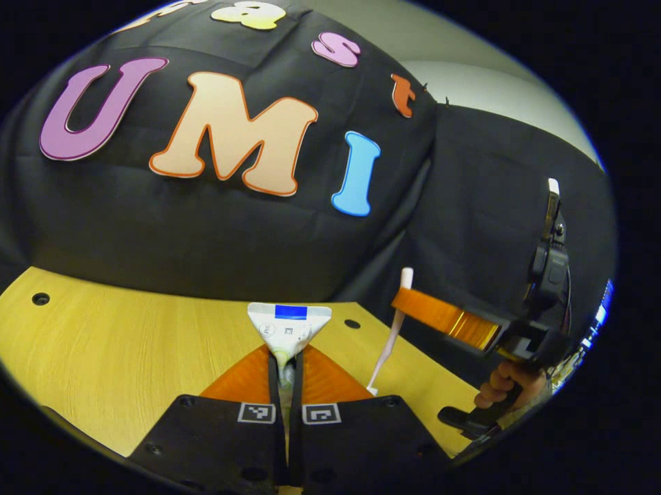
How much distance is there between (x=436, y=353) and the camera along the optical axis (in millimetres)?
705

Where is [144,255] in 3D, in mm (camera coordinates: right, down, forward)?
(-409, 17, 363)

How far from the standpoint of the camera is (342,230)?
2.163 feet

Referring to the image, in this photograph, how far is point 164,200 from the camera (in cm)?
35.5

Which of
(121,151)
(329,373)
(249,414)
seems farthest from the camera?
(121,151)

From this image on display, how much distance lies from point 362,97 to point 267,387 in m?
0.815

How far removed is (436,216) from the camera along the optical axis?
2.757ft

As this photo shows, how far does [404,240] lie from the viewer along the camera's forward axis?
35.48 inches

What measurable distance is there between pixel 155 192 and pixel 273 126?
12.51 inches

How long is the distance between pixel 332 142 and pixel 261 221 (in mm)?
321

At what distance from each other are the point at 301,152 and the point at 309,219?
0.202m

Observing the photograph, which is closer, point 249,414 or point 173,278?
point 249,414

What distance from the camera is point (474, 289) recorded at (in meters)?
0.688

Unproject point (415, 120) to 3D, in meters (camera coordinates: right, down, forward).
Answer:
(0.399, -0.614, 0.757)

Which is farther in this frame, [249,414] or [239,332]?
[239,332]

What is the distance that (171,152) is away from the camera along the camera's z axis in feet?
1.067

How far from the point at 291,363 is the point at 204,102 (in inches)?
21.09

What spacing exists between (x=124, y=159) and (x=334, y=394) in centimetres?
53.4

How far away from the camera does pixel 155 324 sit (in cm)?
30.0

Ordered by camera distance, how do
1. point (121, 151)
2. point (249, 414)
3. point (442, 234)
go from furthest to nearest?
point (442, 234)
point (121, 151)
point (249, 414)

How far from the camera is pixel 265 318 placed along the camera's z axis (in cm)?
12.0

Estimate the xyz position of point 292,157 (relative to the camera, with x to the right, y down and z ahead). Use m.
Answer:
(-0.086, -0.252, 0.497)
